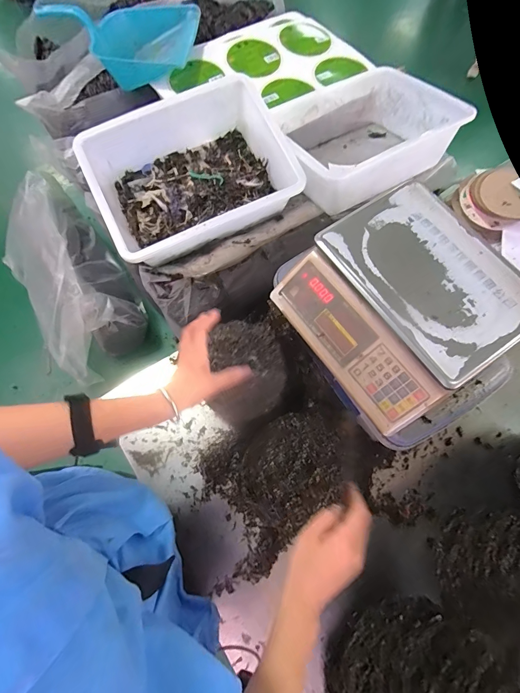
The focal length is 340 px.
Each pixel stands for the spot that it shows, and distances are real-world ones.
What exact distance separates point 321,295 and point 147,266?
347 millimetres

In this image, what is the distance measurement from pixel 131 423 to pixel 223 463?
33.7 centimetres

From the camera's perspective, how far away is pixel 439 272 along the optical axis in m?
0.543

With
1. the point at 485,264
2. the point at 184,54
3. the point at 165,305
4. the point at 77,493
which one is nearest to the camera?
the point at 77,493

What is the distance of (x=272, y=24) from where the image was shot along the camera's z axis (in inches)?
35.01

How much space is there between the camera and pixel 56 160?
29.29 inches

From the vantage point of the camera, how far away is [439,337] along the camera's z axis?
0.505m

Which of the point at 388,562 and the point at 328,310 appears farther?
the point at 388,562

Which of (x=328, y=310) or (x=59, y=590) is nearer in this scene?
(x=59, y=590)

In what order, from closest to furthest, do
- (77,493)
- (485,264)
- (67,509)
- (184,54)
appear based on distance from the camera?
(67,509), (77,493), (485,264), (184,54)

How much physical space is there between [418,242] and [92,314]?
1.022m

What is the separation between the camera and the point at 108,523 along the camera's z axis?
385 mm

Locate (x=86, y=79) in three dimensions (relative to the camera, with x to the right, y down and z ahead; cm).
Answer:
(-41.6, -63.9, 82.1)

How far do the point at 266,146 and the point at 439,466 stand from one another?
2.477ft

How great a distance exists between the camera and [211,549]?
26.11 inches

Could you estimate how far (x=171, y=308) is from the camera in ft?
2.147

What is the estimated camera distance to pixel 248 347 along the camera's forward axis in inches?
25.49

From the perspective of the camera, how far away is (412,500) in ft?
2.281

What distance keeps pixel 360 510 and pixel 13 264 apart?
5.349 feet

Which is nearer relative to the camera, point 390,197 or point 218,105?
point 390,197

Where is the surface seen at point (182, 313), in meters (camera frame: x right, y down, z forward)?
(-0.152, -0.066, 0.671)

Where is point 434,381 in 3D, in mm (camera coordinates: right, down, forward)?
(260, 52, 510)

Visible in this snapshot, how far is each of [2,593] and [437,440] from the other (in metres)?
0.761
